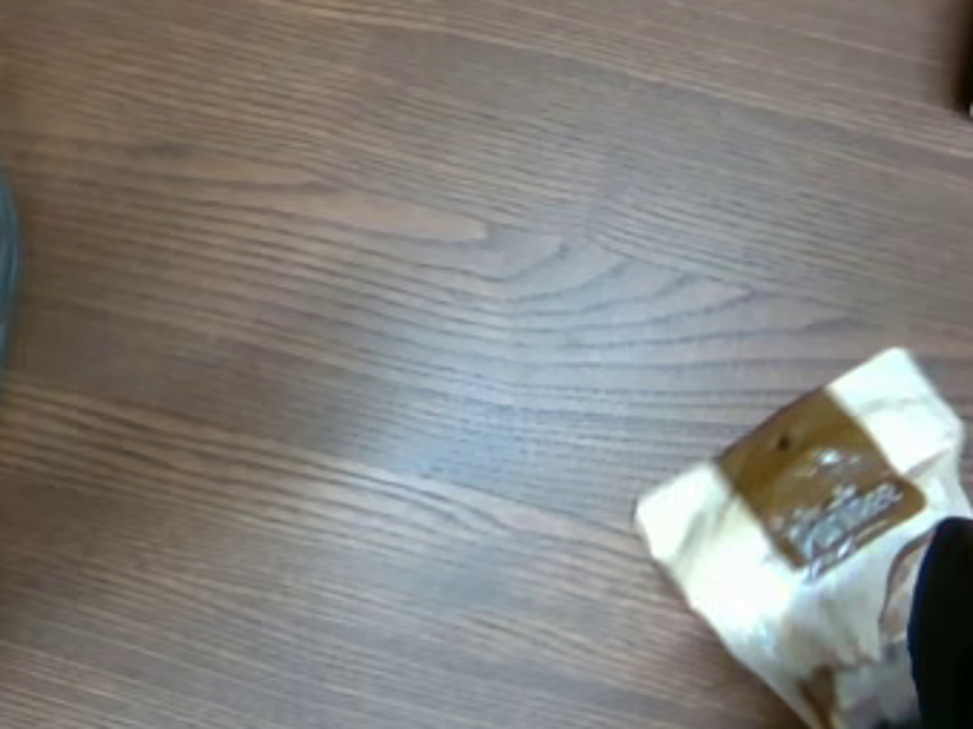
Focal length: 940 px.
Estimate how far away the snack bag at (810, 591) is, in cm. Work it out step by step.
Actual span ≈ 12.4 cm
Endpoints: (727, 645), (962, 496)
Span in the image = sqrt((962 - 727)^2 + (645 - 496)^2) = 278 px
Distance = focal length * actual span / span in the image = 940 * 12.4 / 278 = 41.9 cm
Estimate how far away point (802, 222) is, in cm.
45.2
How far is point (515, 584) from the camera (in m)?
0.424
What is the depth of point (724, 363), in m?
0.441
